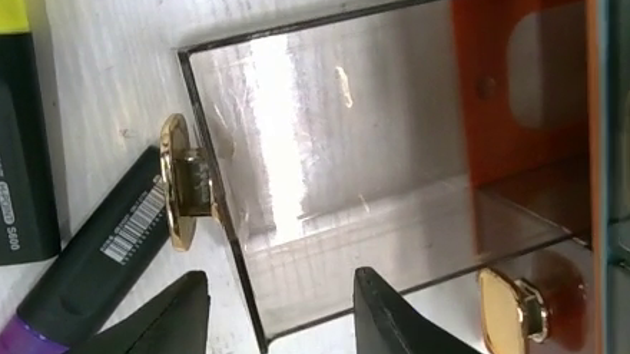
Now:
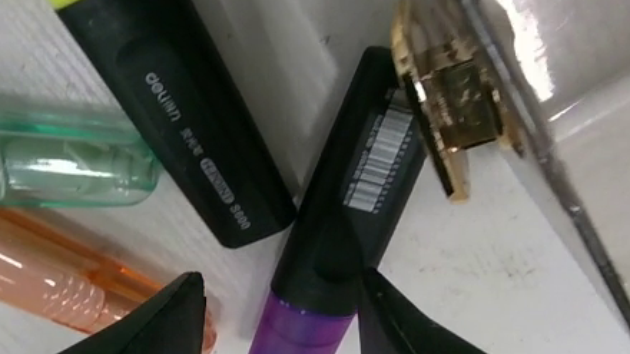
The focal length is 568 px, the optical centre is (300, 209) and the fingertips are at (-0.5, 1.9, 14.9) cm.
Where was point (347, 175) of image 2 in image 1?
[109, 229]
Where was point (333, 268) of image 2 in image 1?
[76, 303]
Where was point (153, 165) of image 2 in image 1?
out of view
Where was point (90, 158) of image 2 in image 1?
out of view
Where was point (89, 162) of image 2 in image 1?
out of view
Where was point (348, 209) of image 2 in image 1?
[103, 256]
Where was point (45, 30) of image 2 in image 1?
out of view
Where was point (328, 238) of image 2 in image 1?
[80, 276]
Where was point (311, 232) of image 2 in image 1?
[68, 268]
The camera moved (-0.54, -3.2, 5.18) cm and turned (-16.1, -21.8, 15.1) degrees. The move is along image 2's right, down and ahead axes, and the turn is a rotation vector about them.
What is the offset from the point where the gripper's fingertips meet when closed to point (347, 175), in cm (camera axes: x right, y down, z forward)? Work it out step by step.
In image 1: (109, 229)
Lens distortion: small
Without the rotation = (109, 229) rotated by (16.1, 21.8, -15.1) degrees = (320, 90)
Shift in y = 90 − 175 = -85 px
Pixels from centre = 90 − 209 = -119 px
Depth = (focal length × move down − pixels from centre × move ahead) ÷ shift = (568 × (-3.2) − (-119) × 5.18) ÷ (-85) = (-1817.6 − (-616.42)) ÷ (-85) = -1201.18 ÷ (-85) = 14.1 cm
Right of the camera = (x − centre x) × depth ÷ focal length = (347 − 300) × 14.1 ÷ 568 = 1.2 cm
Down from the camera = (y − centre y) × depth ÷ focal length = (175 − 209) × 14.1 ÷ 568 = -0.8 cm
Offset = (right, down, depth) − fingertips = (1.2, -0.8, 14.1) − (-0.5, 1.9, 14.9) = (1.7, -2.7, -0.8) cm
Is that point where the fingertips would close? no
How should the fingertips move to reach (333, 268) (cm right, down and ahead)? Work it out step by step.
In image 1: (76, 303)
Lens distortion: small
Without the rotation = (76, 303) rotated by (16.1, 21.8, -15.1) degrees = (312, 165)
Shift in y = 165 − 268 = -103 px
Pixels from centre = 165 − 209 = -44 px
Depth = (focal length × move down − pixels from centre × move ahead) ÷ shift = (568 × (-3.2) − (-44) × 5.18) ÷ (-103) = (-1817.6 − (-227.92)) ÷ (-103) = -1589.68 ÷ (-103) = 15.4 cm
Right of the camera = (x − centre x) × depth ÷ focal length = (333 − 300) × 15.4 ÷ 568 = 0.9 cm
Down from the camera = (y − centre y) × depth ÷ focal length = (268 − 209) × 15.4 ÷ 568 = 1.6 cm
Offset = (right, down, depth) − fingertips = (0.9, 1.6, 15.4) − (-0.5, 1.9, 14.9) = (1.4, -0.3, 0.5) cm
Is that point where the fingertips would close? maybe
